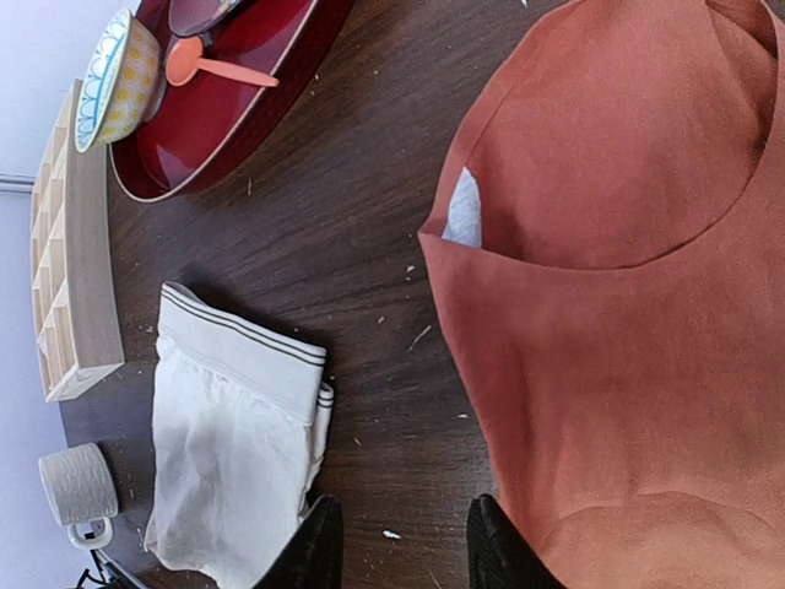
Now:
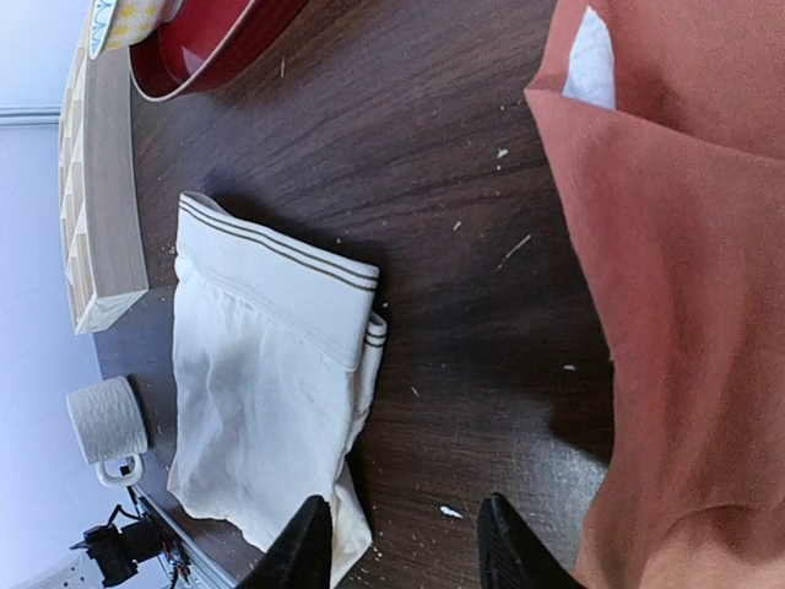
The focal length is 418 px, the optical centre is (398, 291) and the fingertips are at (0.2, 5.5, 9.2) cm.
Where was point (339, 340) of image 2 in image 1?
[298, 403]
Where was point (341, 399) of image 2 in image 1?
[301, 447]
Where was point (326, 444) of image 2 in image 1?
[291, 484]
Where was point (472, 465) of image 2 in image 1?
[403, 494]
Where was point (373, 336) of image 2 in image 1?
[323, 400]
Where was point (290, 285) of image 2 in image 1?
[259, 362]
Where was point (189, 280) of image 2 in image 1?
[170, 357]
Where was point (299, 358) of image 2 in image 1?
[267, 419]
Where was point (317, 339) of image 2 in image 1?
[281, 403]
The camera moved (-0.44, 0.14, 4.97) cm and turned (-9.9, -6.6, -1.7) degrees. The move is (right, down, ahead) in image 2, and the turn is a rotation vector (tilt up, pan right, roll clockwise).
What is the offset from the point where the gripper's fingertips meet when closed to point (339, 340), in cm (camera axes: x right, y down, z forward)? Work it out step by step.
Match in image 1: (298, 403)
Lens distortion: too large to triangulate
Depth by eye ≈ 13.9 cm
Right of the camera = (x - centre x) × depth / focal length = (339 - 398) × 13.9 / 418 = -2.0 cm
Down from the camera = (y - centre y) × depth / focal length = (340 - 291) × 13.9 / 418 = 1.6 cm
From the fingertips = (right, down, depth) - fingertips = (-2.0, 1.6, 13.9) - (0.2, 5.5, 9.2) = (-2.2, -3.9, 4.7) cm
Would the fingertips close on that exact spot? no
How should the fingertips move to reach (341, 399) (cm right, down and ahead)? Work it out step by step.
Match in image 1: (301, 447)
Lens distortion: too large to triangulate
Depth by eye ≈ 14.1 cm
Right of the camera = (x - centre x) × depth / focal length = (341 - 398) × 14.1 / 418 = -1.9 cm
Down from the camera = (y - centre y) × depth / focal length = (399 - 291) × 14.1 / 418 = 3.6 cm
From the fingertips = (right, down, depth) - fingertips = (-1.9, 3.6, 14.1) - (0.2, 5.5, 9.2) = (-2.1, -1.9, 4.9) cm
Would the fingertips close on that exact spot? no
